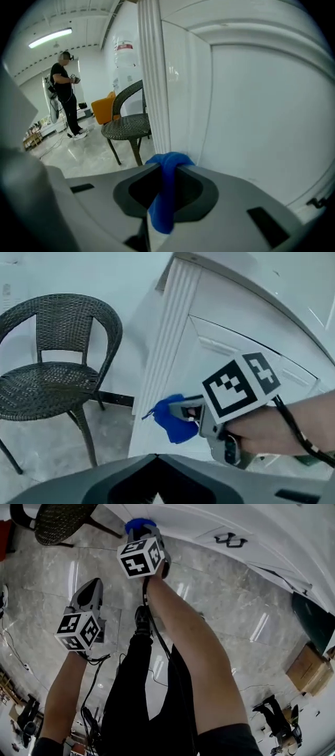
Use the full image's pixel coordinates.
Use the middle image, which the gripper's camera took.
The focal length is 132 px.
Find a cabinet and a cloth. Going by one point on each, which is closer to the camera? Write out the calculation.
Cabinet: pixel (248, 344), depth ~ 26.3 cm
Cloth: pixel (171, 419), depth ~ 29.2 cm
Depths: 26.3 < 29.2
Answer: cabinet
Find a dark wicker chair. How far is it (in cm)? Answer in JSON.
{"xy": [50, 375], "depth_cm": 42.7}
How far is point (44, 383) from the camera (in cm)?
36.3
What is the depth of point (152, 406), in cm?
34.0
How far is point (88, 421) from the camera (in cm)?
76.0
